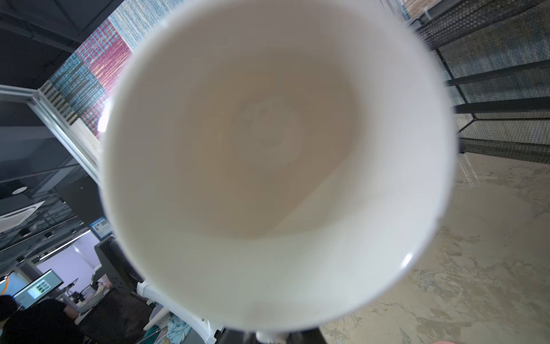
the spot at pixel (484, 319) observed depth = 28.9 centimeters
the spot at pixel (88, 143) range from camera = 65.4 centimeters
the spot at pixel (488, 275) camera range = 32.7 centimeters
the spot at pixel (499, 27) range from camera = 39.2 centimeters
distance from camera to the spot at pixel (416, 18) = 50.4 centimeters
camera depth of the spot at pixel (259, 282) = 6.7 centimeters
the spot at pixel (485, 62) z distance from camera = 44.4 centimeters
